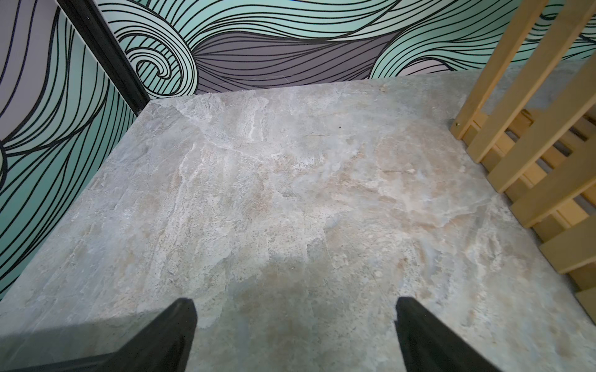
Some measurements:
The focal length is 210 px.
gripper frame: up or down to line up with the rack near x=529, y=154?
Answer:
Up.
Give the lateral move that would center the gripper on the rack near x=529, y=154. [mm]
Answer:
197 mm to the right.
